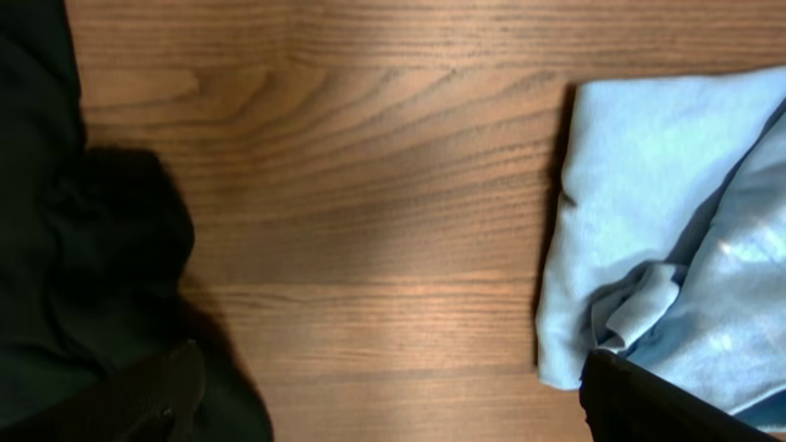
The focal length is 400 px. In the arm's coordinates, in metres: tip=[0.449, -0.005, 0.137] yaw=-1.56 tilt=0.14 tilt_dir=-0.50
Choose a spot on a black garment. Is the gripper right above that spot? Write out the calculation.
Black garment: pixel (96, 231)
Where the gripper would land: (376, 199)
Offset right in the image ≈ -0.138 m
Offset up in the image ≈ -0.006 m
Image right, in the arm's axes = (cos(yaw), sin(yaw)) = (cos(-1.56), sin(-1.56)) = (0.011, -1.000)
Image up, in the arm's axes = (-sin(yaw), cos(yaw)) = (1.000, 0.011)
Move = offset right × image right + offset up × image up = -0.138 × (0.011, -1.000) + (-0.006) × (1.000, 0.011) = (-0.008, 0.138) m
Target = tip + move = (0.449, -0.005) + (-0.008, 0.138) = (0.441, 0.133) m
Length of the move = √((-0.008)² + 0.138²) = 0.138 m
Lined up (within 0.02 m)? 0.138 ≥ 0.02, so no
